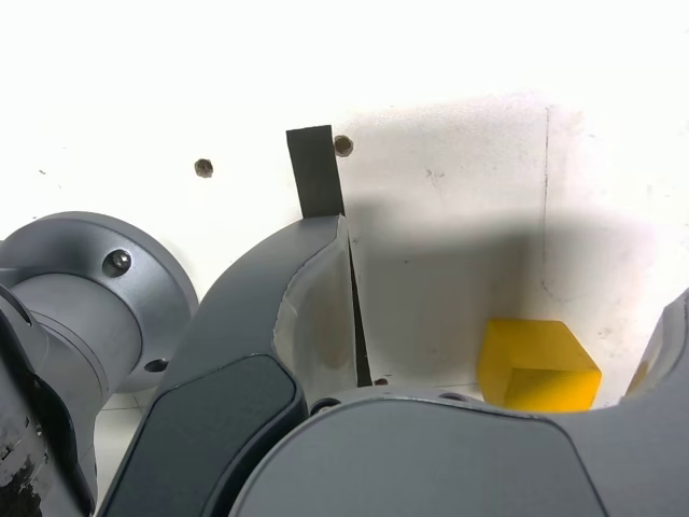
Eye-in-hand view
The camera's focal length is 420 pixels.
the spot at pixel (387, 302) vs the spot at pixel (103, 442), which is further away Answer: The spot at pixel (103, 442).
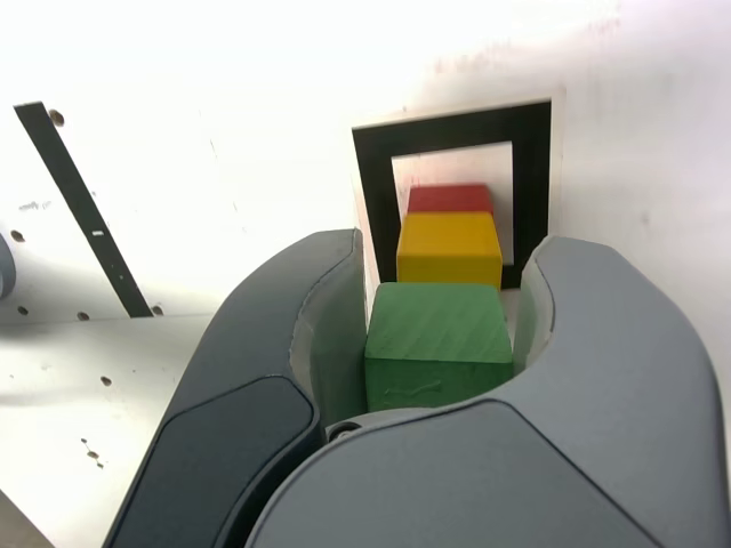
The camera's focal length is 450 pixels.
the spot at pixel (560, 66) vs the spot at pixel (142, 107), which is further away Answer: The spot at pixel (142, 107).
